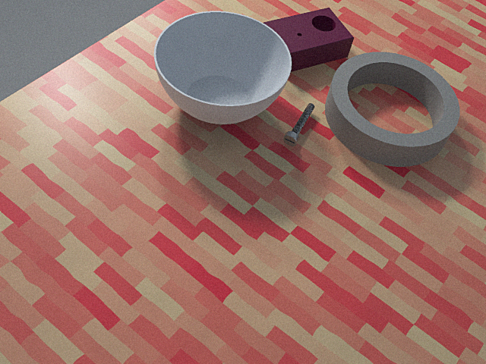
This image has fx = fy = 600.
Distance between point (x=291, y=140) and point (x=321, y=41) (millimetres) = 102 millimetres
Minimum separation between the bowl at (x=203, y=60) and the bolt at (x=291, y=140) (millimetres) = 24 millimetres
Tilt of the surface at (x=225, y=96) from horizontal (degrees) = 0°
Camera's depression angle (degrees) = 53°
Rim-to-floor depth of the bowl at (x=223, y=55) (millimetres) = 44 millimetres
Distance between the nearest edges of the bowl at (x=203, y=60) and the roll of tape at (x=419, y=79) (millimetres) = 39 millimetres
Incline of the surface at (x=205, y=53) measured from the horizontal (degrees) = 55°
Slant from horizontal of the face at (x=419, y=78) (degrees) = 89°
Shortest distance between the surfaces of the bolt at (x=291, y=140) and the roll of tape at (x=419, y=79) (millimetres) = 10 millimetres
